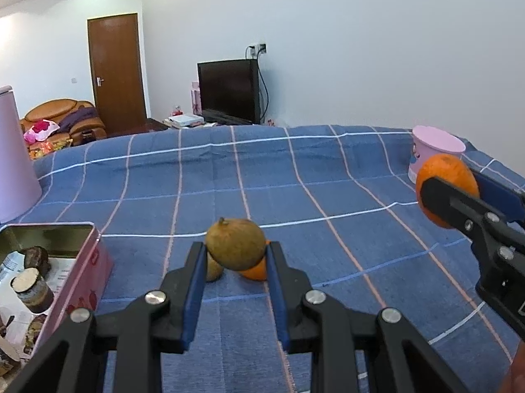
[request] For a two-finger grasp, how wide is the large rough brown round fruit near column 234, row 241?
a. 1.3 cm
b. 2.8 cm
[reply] b
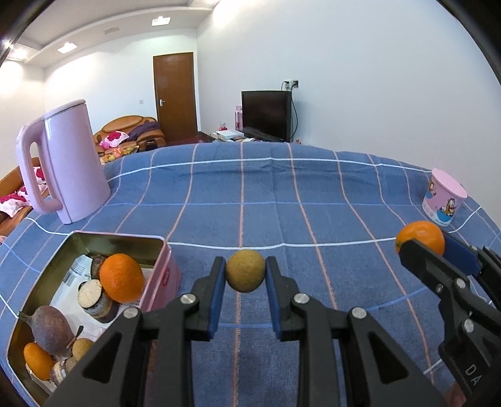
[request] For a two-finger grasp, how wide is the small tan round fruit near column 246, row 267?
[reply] 2.3 cm
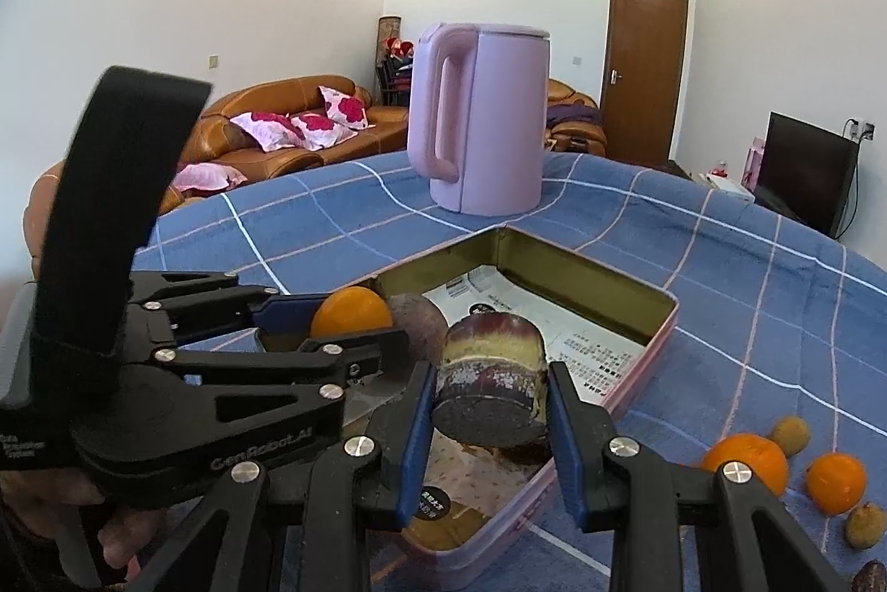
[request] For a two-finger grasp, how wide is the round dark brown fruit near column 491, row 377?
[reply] 3.0 cm
